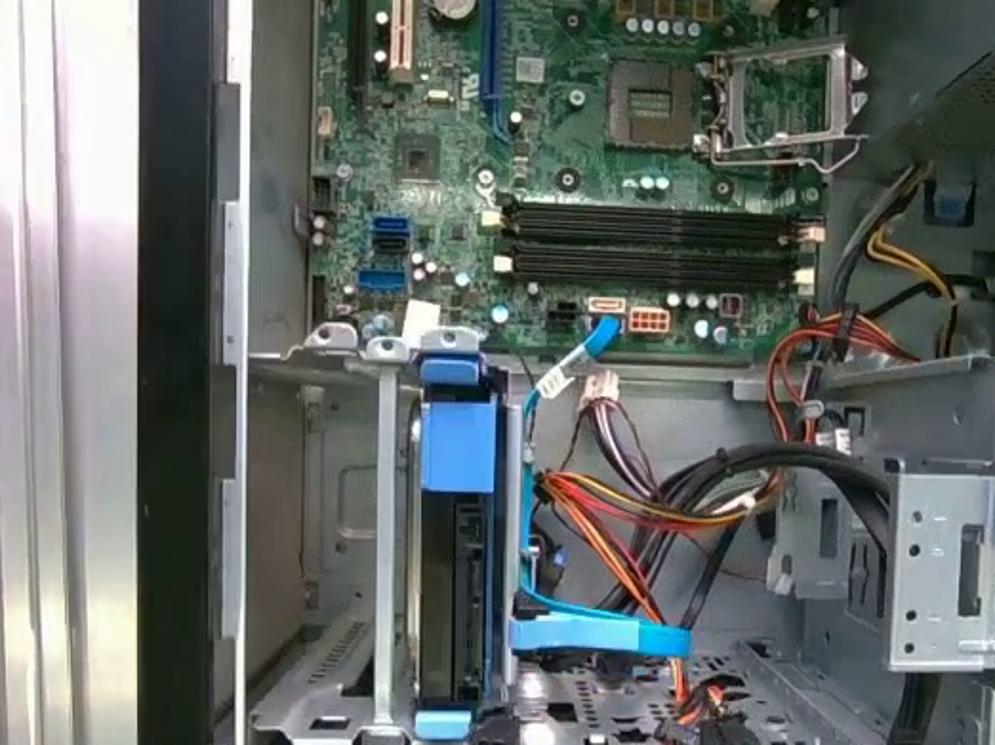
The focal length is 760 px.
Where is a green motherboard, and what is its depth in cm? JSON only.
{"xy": [513, 176], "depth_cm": 35.6}
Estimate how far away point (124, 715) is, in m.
0.375
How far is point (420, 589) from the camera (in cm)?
22.7
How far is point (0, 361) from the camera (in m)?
0.364
